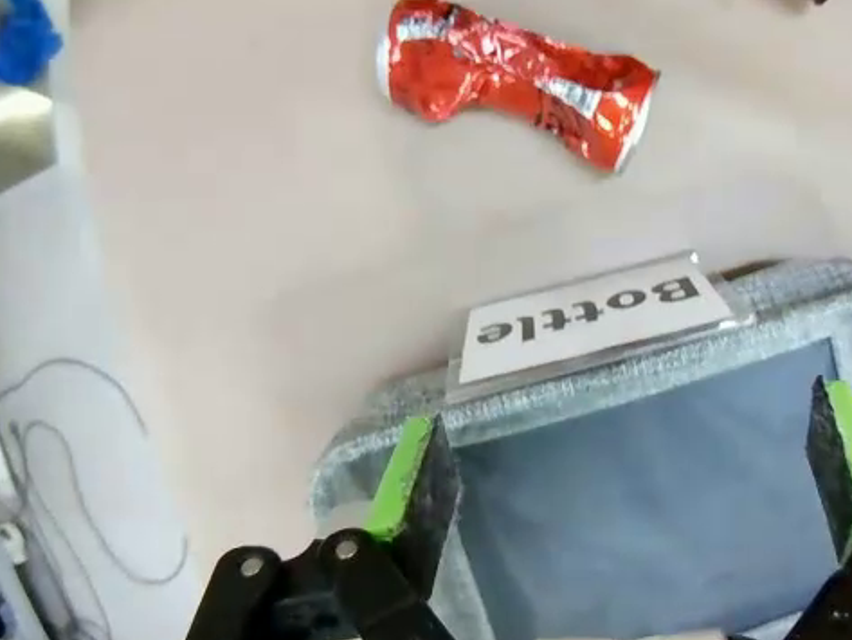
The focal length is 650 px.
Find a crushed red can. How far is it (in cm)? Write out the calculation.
Position in the image: (445, 60)
Endpoints: (380, 43), (644, 123)
Size in pixels = sqrt((644 - 380)^2 + (123 - 43)^2) = 276 px
Real size: about 11.9 cm
Depth = focal length * real size / size in pixels = 650 * 11.9 / 276 = 28.0 cm
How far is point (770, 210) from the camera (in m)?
0.309
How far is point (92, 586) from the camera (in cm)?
100.1
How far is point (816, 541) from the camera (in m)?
0.302
